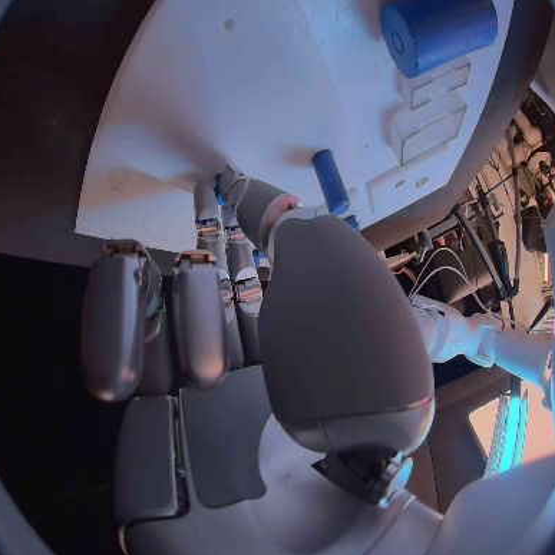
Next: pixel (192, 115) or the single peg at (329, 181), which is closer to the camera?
pixel (192, 115)
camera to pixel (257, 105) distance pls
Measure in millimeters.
92 millimeters
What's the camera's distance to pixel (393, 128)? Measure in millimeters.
120 millimeters
